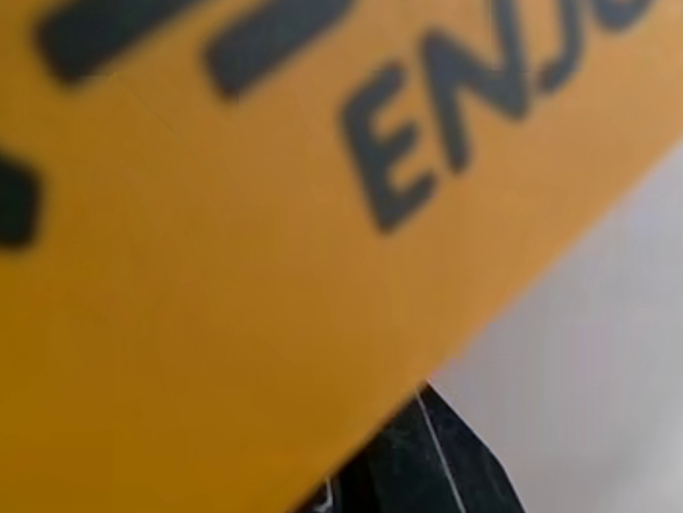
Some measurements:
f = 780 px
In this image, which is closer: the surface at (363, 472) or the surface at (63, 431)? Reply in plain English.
The surface at (63, 431) sits closer.
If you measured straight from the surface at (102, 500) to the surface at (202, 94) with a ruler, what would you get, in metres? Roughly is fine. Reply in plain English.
roughly 0.03 m
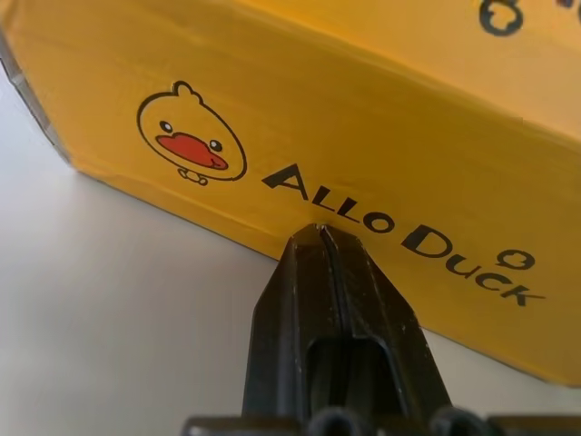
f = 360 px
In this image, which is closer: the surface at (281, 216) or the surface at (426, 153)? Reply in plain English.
The surface at (426, 153) sits closer.
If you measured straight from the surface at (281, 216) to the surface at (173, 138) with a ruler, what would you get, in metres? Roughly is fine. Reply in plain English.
roughly 0.03 m
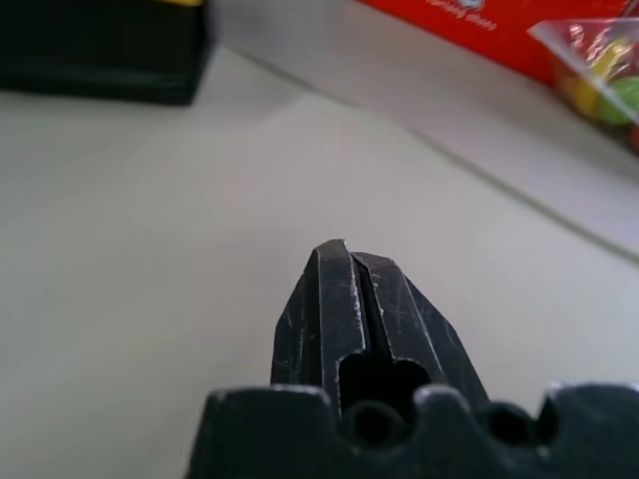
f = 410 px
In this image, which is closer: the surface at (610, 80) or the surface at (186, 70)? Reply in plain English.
The surface at (186, 70) sits closer.
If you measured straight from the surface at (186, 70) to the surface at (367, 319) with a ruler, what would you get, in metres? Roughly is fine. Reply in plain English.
roughly 0.14 m
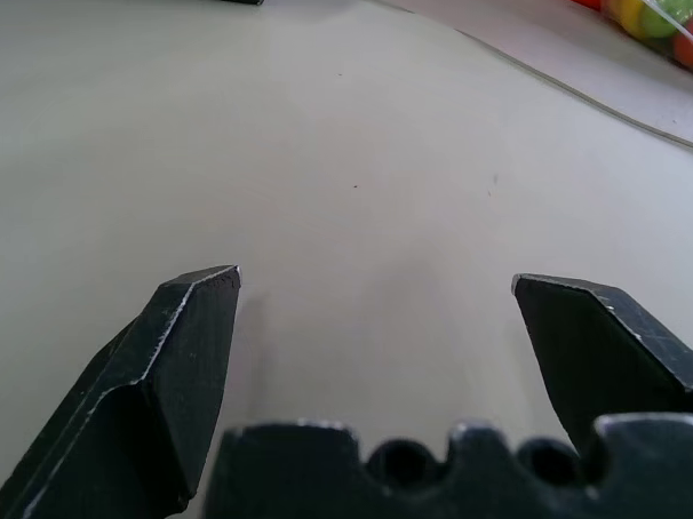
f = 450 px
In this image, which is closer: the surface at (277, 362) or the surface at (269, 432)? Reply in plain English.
The surface at (269, 432) sits closer.
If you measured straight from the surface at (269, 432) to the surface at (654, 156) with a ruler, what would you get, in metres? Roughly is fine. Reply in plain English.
roughly 0.24 m
